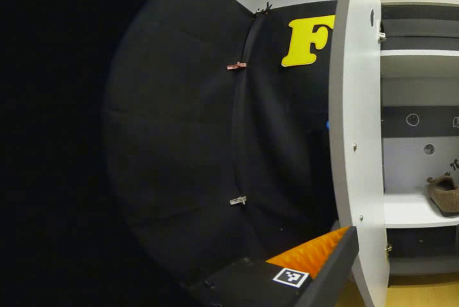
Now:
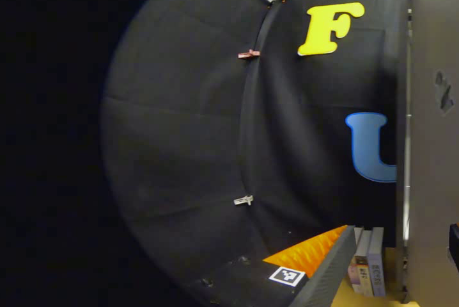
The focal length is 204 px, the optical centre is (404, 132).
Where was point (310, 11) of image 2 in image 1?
[291, 24]
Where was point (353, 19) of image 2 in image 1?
[331, 31]
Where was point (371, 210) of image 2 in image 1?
hidden
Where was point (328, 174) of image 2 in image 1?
[313, 174]
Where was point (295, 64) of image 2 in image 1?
[279, 74]
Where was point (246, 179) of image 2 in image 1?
[239, 182]
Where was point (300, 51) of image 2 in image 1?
[283, 62]
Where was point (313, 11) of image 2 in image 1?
[294, 23]
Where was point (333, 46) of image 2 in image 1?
[313, 57]
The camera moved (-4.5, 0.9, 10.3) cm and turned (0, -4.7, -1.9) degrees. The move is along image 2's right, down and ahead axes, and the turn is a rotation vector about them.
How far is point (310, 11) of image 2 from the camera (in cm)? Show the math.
Same point in image 1: (291, 24)
Lens distortion: too large to triangulate
Estimated depth ≈ 76.4 cm
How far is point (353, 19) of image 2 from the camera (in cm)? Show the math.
Same point in image 1: (331, 31)
Lens distortion: too large to triangulate
Estimated depth ≈ 80.7 cm
